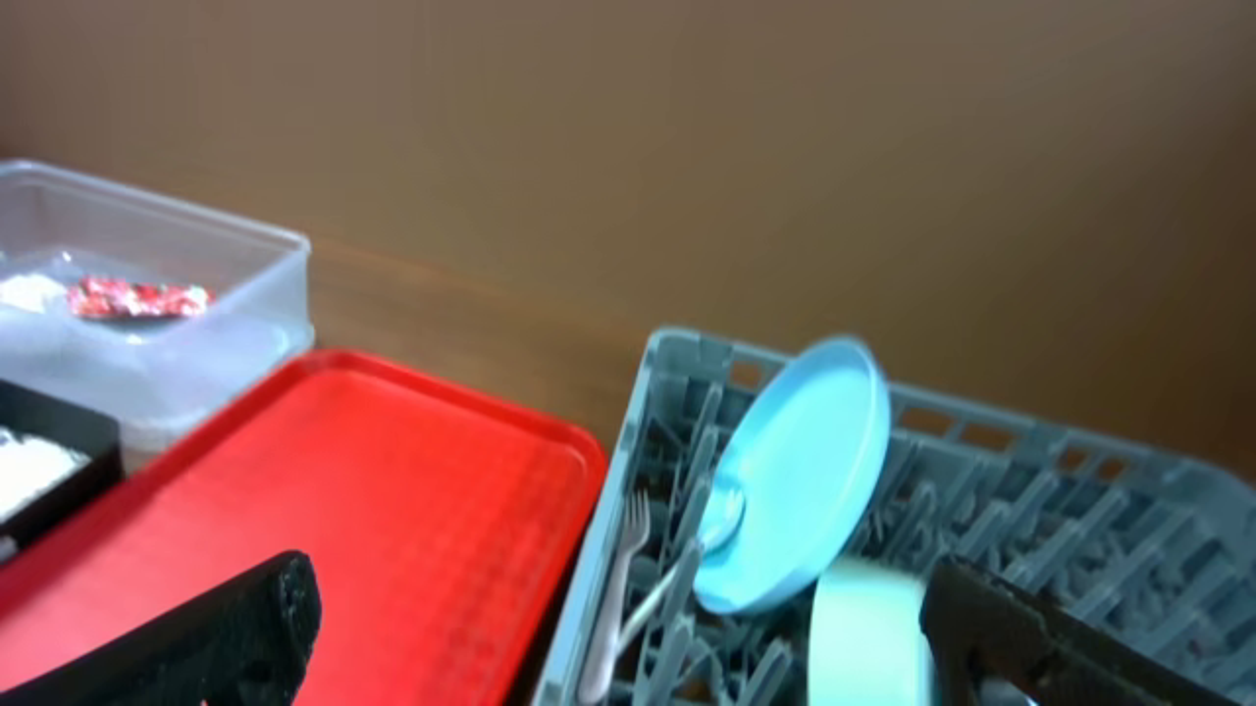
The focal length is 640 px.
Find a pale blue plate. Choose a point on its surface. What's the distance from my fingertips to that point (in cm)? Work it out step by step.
Where the fingertips would meet: at (620, 584), depth ≈ 9.5 cm
Pale blue plate: at (805, 457), depth ≈ 41.3 cm
Forward = object depth - fingertip depth = 41.3 - 9.5 = 31.8 cm
Right of the fingertips ≈ 12.0 cm
Down from the fingertips ≈ 3.5 cm
Total distance = √(forward² + right² + down²) = √(31.8² + 12.0² + 3.5²) = 34.2 cm
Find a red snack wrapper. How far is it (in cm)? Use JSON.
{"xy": [106, 297], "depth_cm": 58.7}
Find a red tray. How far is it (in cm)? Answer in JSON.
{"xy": [367, 467], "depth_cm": 49.1}
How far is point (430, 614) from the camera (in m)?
0.40
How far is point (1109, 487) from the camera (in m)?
0.53
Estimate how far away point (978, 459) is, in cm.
53.2
